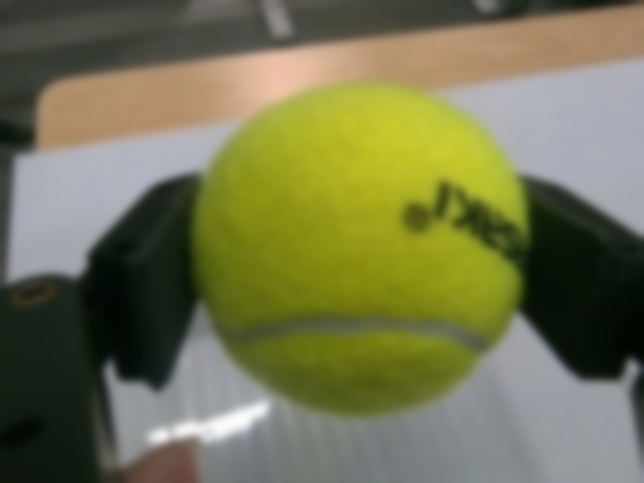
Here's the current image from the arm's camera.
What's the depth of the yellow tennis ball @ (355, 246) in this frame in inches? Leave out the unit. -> 2.9
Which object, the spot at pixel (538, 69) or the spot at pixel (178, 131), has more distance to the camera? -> spot at pixel (538, 69)
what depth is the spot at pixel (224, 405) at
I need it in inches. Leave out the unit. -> 7.6
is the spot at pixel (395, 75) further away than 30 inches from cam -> nope
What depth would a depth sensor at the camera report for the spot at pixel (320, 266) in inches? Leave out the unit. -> 3.0
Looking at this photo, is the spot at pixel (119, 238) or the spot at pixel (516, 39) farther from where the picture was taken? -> spot at pixel (516, 39)
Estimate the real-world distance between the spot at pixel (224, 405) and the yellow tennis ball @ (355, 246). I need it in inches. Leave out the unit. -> 5.8
